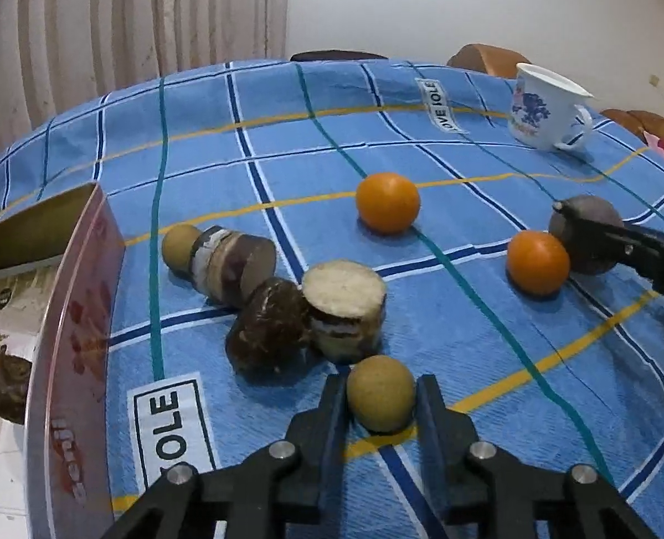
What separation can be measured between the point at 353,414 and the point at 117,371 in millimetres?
108

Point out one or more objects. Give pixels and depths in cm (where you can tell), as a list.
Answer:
- blue checked cloth [485,315]: 15.3 cm
- small round tan fruit [381,401]: 10.5 cm
- open tin [70,304]
- white mug [546,108]: 30.7 cm
- dark brown fruit [6,387]

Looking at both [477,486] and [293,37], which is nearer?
[477,486]

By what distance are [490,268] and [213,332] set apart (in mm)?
150

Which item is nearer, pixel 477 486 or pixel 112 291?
pixel 477 486

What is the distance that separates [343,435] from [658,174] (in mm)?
457

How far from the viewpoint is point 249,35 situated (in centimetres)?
168.4

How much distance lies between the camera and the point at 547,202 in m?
0.239

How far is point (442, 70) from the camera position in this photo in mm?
376

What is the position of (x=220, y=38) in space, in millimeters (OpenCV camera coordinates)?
(-646, -1253, 1464)

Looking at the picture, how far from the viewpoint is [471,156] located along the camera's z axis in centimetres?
29.3

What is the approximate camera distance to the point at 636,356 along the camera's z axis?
127mm

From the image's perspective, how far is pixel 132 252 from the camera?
188mm

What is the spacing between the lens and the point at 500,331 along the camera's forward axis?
0.478 feet

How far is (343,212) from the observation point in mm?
213

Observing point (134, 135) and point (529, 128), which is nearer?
point (134, 135)

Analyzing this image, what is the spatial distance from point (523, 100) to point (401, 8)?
226.7 cm

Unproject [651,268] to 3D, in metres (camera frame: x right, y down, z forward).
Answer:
(0.135, -0.004, 0.098)
